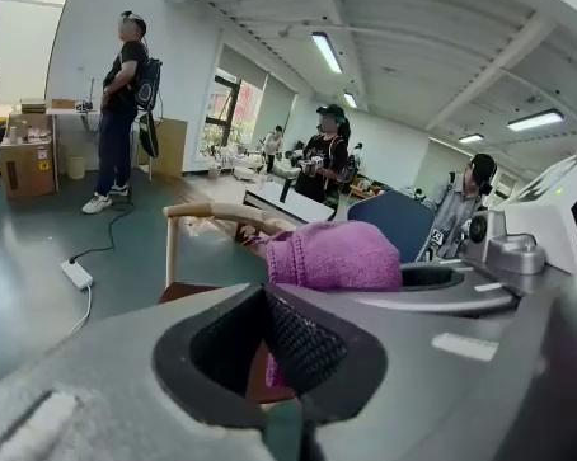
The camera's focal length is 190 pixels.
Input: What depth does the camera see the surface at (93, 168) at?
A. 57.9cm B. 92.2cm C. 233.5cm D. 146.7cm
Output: D. 146.7cm
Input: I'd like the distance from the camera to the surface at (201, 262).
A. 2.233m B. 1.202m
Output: B. 1.202m
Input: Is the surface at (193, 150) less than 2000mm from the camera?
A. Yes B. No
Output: B. No
